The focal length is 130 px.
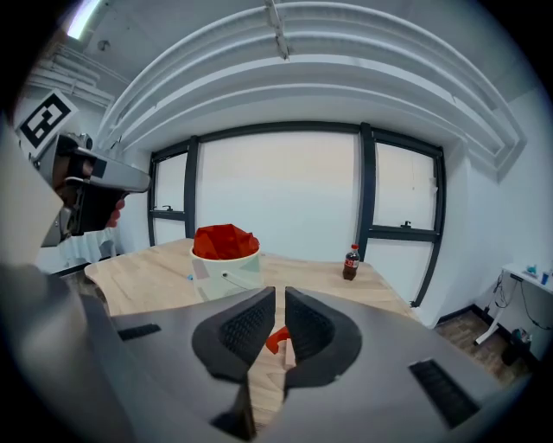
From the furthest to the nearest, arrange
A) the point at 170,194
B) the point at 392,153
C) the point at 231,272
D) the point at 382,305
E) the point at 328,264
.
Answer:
1. the point at 170,194
2. the point at 392,153
3. the point at 328,264
4. the point at 382,305
5. the point at 231,272

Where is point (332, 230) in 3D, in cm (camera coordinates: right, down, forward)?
(45.8, 6.3, 105.8)

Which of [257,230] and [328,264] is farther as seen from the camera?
[257,230]

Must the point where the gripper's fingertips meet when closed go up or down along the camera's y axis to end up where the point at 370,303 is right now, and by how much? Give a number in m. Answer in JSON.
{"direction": "down", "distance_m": 0.224}

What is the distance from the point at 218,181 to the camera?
122.0cm

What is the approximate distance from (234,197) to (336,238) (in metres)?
0.998

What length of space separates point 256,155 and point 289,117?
437 millimetres

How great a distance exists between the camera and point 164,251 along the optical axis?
65.7 centimetres

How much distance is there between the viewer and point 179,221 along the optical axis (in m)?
1.352

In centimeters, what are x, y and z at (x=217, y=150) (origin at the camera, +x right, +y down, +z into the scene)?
(-63.3, -75.1, 118.8)

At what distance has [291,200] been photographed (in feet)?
3.598

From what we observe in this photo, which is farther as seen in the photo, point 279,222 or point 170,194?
point 170,194

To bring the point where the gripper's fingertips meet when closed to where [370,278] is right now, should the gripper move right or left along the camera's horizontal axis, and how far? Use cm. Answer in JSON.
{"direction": "right", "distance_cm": 44.4}

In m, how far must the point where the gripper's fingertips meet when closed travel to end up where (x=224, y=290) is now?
0.191

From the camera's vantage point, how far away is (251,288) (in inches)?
10.79

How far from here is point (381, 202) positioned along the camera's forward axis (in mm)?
918

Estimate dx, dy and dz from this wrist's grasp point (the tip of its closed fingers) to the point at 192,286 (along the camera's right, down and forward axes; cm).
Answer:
(-30.8, 18.0, 29.4)

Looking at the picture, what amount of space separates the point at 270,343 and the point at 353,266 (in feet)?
1.460

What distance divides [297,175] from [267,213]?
42.1 centimetres

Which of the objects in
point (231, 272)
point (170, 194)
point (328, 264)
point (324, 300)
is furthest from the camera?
point (170, 194)

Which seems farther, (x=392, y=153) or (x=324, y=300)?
(x=392, y=153)

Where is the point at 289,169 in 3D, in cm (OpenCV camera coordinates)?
(9.3, -46.3, 107.1)

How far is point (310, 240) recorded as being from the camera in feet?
3.616

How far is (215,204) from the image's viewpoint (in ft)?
4.110

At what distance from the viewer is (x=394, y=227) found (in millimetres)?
885

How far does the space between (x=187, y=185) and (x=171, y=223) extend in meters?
0.594

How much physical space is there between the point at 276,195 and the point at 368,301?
96.7 centimetres
